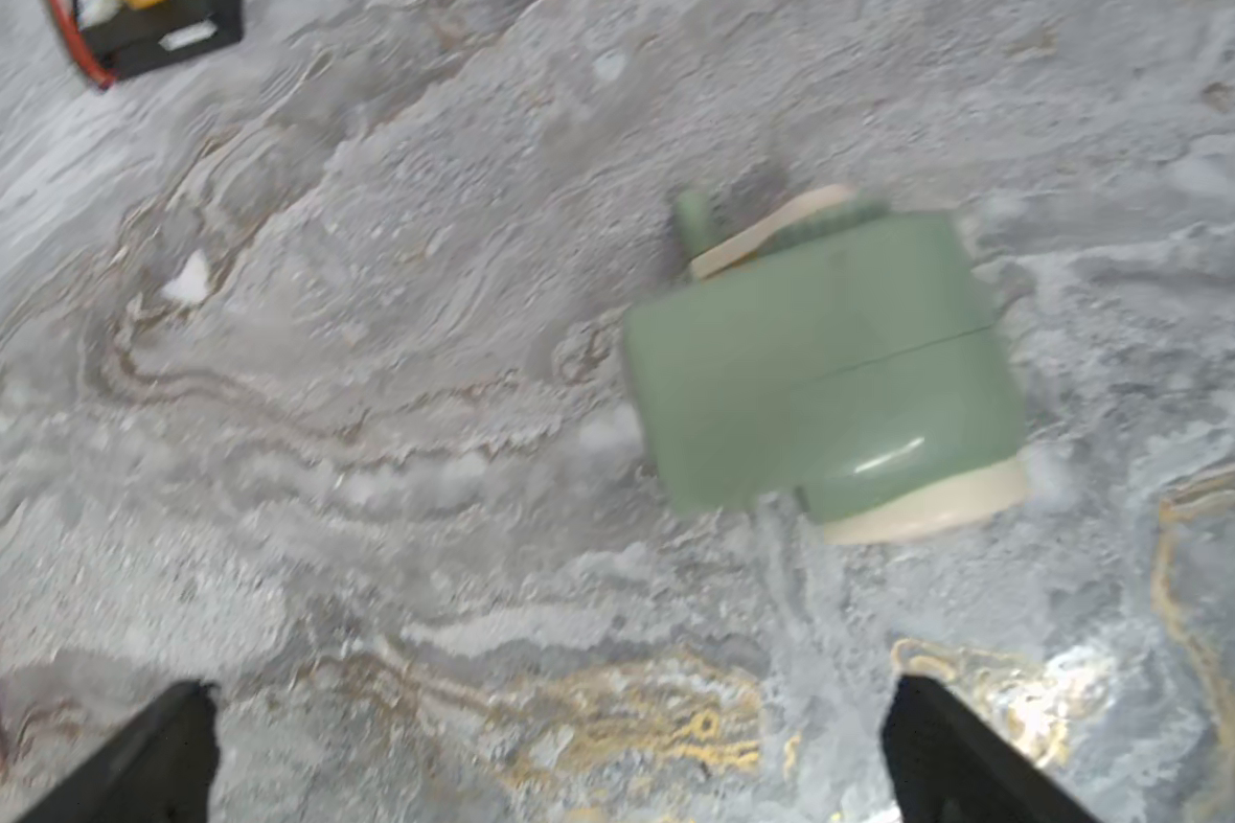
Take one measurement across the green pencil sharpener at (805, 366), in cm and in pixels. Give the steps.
Physical span ≈ 8.5 cm
Edge pixels: (627, 377), (1007, 355)
Span in pixels = sqrt((1007 - 627)^2 + (377 - 355)^2) = 381 px
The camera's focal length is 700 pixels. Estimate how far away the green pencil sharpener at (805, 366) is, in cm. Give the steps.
Depth = focal length * physical span / span in pixels = 700 * 8.5 / 381 = 15.6 cm
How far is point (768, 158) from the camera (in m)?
0.225
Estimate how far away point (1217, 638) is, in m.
0.179
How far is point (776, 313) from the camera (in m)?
0.161
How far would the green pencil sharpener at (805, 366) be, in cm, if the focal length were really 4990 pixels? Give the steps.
Depth = focal length * physical span / span in pixels = 4990 * 8.5 / 381 = 111.3 cm
